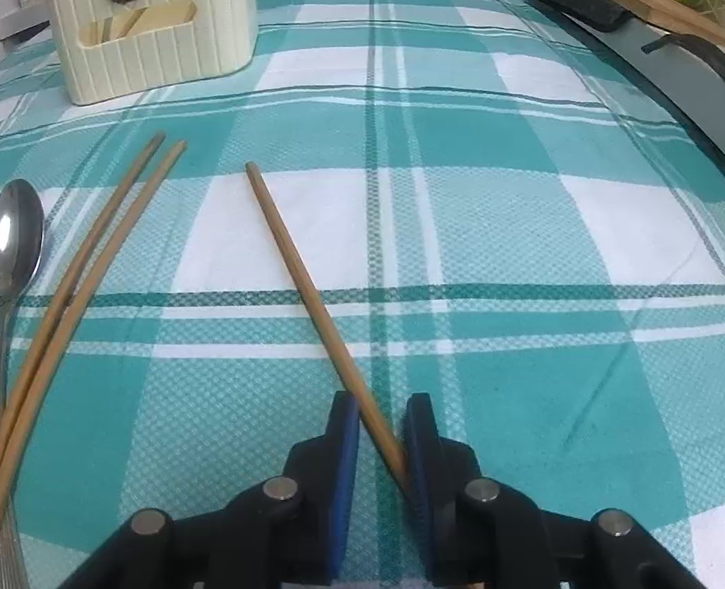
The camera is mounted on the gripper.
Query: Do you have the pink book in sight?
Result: No.
Query: Find the spoon. Give the pixel, then the depth in m.
Result: [9, 239], 0.147 meters
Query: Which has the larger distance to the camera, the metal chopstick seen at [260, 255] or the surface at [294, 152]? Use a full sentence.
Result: No metal chopstick in view, so I can't say.
Query: So how far is the surface at [666, 502] from the single chopstick seen at [304, 287]? Use a full sentence.
Result: As the crow flies, the surface at [666, 502] to the single chopstick seen at [304, 287] is 0.144 meters.
Query: Give an estimate of the distance between the surface at [78, 386] and the holder seen at [157, 15]. Use a full sentence.
Result: The real-world distance between the surface at [78, 386] and the holder seen at [157, 15] is approximately 0.251 meters.
